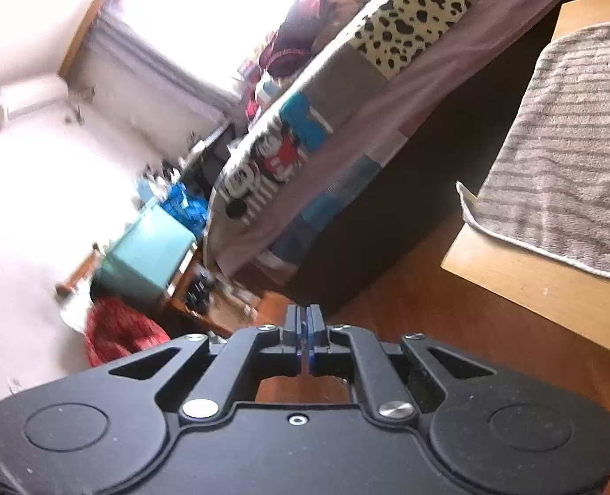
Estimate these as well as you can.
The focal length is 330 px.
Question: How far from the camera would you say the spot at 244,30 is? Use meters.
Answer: 2.16

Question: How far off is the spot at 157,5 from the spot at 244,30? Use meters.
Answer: 0.84

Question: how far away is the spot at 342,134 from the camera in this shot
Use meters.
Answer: 0.74

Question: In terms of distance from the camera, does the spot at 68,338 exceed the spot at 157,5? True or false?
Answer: False

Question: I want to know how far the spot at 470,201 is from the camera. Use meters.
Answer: 0.30

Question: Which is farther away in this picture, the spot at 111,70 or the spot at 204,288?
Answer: spot at 111,70

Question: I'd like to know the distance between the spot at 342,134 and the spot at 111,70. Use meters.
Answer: 2.70

